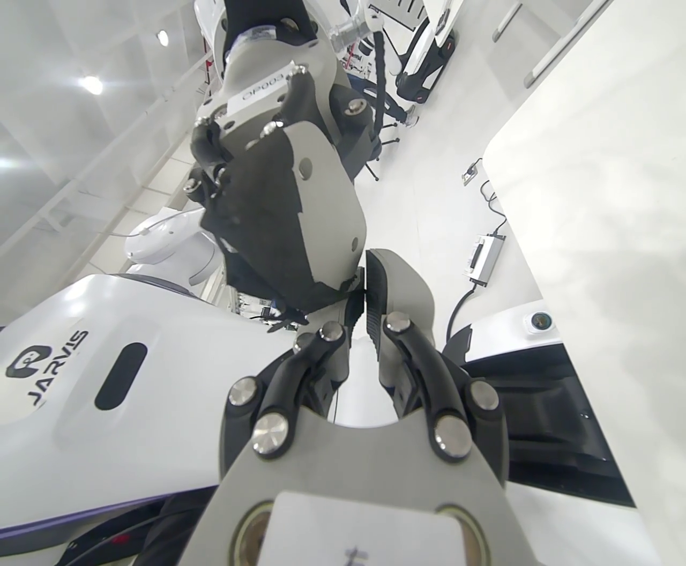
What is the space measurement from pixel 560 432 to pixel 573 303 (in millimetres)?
509

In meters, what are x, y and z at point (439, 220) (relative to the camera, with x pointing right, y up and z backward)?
(0.596, 0.346, -1.888)

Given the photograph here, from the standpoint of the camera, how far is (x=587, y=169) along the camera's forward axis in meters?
0.357

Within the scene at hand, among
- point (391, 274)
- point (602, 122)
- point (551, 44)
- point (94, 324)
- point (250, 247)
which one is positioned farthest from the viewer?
point (551, 44)

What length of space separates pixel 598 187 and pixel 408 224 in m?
2.053

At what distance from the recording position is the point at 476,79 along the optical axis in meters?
1.841

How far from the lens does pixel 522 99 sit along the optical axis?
136.7 centimetres

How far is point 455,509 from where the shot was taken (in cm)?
4.9

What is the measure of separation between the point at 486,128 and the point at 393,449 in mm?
2003

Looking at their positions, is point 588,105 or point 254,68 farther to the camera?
point 588,105

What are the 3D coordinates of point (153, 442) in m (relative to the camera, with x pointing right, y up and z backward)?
(-0.235, -0.199, -0.267)

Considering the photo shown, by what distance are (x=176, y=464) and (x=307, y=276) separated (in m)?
0.352

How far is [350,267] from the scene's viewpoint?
0.107 m

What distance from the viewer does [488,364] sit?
0.781m

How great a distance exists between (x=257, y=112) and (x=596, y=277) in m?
0.421

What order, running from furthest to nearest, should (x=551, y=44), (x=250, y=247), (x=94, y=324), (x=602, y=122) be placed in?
(x=551, y=44) → (x=602, y=122) → (x=94, y=324) → (x=250, y=247)

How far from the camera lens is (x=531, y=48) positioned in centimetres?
138.4

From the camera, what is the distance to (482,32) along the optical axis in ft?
6.195

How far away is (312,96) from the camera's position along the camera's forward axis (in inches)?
3.56

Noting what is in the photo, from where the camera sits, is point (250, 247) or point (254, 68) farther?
point (254, 68)

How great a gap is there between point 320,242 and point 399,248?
7.794 ft

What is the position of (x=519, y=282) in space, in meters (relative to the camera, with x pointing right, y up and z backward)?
(0.728, -0.084, -1.117)

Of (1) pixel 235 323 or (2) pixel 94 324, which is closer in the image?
(2) pixel 94 324
